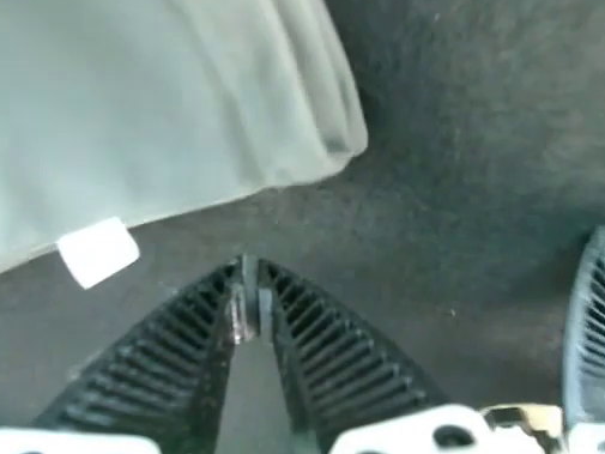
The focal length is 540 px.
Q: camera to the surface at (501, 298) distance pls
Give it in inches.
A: Roughly 7.9 in.
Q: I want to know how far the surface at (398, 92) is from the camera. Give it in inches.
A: Roughly 6.2 in.
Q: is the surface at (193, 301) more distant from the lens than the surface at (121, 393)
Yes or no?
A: Yes.
